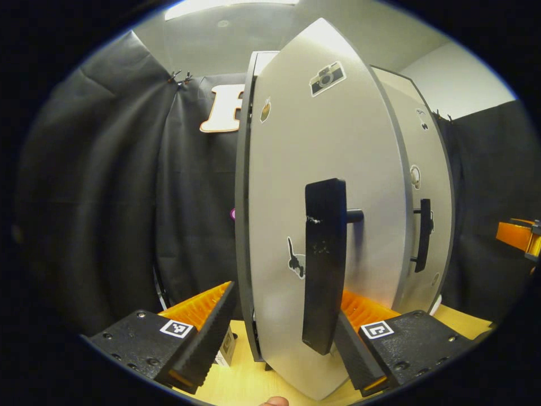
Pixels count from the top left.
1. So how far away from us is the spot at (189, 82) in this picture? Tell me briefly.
I'd estimate 66.7 cm.
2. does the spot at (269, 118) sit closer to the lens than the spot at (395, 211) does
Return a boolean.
false
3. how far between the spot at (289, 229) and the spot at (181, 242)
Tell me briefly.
They're about 59.2 cm apart.
